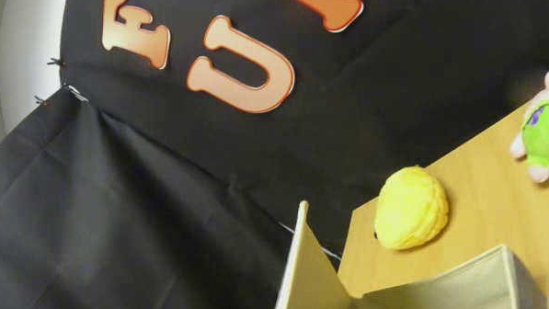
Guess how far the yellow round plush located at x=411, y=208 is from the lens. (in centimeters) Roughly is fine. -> Roughly 48 cm from the viewpoint.
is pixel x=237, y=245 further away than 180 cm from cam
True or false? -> false
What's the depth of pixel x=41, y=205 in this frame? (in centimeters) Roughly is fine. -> 83 cm.
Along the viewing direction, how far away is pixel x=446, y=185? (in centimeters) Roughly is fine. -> It's roughly 57 cm from the lens.
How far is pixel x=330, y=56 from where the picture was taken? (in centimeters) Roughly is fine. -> 70 cm, roughly.
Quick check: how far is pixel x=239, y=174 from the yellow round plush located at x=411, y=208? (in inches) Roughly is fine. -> 28 in
